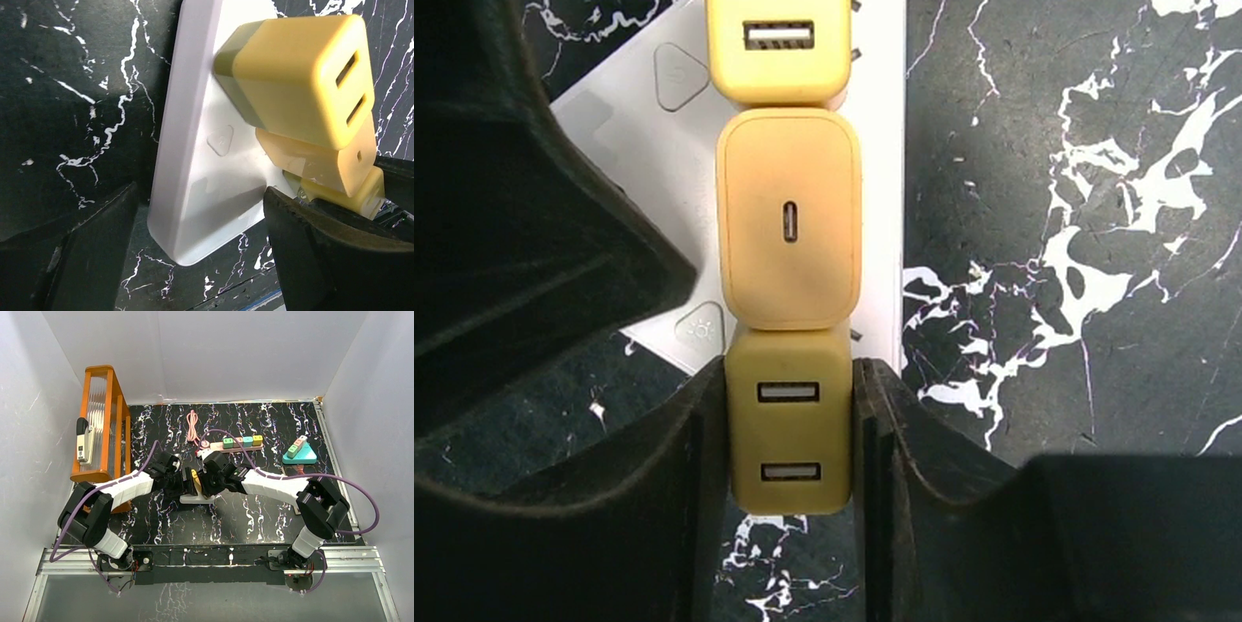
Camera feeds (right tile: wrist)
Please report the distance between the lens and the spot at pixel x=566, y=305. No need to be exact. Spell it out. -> Twelve centimetres
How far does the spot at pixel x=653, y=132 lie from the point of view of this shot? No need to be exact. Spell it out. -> Sixteen centimetres
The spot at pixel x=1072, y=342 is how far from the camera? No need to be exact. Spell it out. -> Nineteen centimetres
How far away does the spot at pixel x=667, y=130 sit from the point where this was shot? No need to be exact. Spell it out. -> Sixteen centimetres
